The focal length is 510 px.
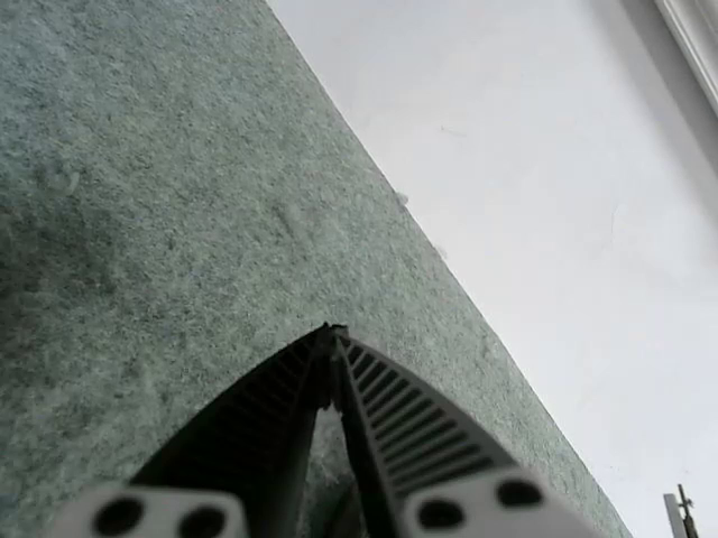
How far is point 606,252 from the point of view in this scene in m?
0.43

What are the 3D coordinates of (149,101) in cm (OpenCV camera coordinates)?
(-10.8, -8.8, 26.5)

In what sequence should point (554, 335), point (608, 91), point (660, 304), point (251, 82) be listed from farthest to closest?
point (554, 335) > point (660, 304) > point (608, 91) > point (251, 82)

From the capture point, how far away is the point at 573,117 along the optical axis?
399 mm

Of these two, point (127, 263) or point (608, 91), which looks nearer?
point (127, 263)

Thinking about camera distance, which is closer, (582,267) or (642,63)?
(642,63)

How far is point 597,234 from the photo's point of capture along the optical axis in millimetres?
429

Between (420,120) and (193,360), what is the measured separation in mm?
305

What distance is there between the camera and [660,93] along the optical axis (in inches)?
14.86

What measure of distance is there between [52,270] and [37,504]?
80 millimetres

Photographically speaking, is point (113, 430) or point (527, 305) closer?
point (113, 430)

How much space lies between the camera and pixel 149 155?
0.25m

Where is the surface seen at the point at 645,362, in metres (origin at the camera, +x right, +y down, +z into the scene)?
(0.262, 0.084, 0.461)

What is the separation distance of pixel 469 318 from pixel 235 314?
0.883ft

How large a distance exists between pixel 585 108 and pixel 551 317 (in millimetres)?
187

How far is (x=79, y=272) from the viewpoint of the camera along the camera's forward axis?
0.633 feet

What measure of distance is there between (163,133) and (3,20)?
0.08 m

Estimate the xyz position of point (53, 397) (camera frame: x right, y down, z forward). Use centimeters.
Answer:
(-10.0, 4.2, 16.7)

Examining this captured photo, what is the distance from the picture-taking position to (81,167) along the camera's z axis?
21.5 centimetres

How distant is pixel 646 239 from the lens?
419 millimetres

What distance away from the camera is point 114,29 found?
0.884ft

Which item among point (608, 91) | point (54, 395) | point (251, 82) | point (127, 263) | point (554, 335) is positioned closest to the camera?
point (54, 395)

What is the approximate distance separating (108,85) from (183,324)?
0.414 feet
